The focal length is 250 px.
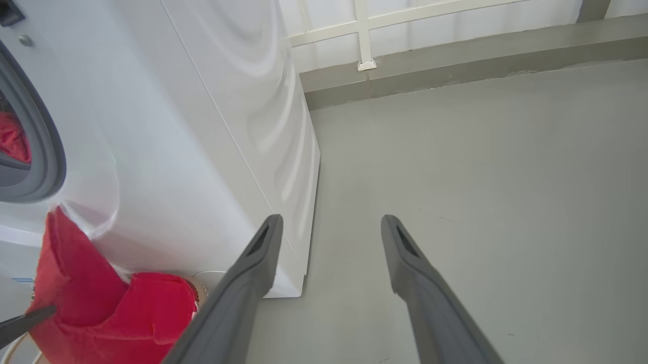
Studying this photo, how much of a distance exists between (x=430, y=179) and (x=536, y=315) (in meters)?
0.33

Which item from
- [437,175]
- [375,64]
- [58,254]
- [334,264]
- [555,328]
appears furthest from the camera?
[375,64]

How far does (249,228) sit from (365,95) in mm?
836

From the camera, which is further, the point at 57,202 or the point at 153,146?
the point at 57,202

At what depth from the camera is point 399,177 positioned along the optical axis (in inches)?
24.12

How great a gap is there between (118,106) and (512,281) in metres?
0.54

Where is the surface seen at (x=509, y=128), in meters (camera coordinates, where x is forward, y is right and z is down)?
(0.646, 0.500, -0.200)

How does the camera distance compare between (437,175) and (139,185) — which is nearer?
(139,185)

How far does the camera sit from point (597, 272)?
356 millimetres

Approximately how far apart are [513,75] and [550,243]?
0.74 metres

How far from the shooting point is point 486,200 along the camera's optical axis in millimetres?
500

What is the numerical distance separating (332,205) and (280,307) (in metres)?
0.26

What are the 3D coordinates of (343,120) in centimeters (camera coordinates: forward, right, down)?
(89.5, 7.8, -30.0)

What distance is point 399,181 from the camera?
60.4 cm

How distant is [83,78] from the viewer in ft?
0.58

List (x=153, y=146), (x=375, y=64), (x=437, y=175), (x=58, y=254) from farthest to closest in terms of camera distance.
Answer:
(x=375, y=64)
(x=437, y=175)
(x=58, y=254)
(x=153, y=146)

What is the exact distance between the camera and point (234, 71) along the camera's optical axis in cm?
28.6

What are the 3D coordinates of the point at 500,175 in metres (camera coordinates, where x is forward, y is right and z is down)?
(0.539, 0.397, -0.061)

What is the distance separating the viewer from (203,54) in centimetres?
23.2

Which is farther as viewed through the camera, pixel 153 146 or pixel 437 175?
pixel 437 175

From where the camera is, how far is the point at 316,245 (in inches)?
20.60

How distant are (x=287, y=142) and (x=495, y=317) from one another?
17.00 inches

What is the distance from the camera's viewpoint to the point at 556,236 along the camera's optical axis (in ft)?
1.35
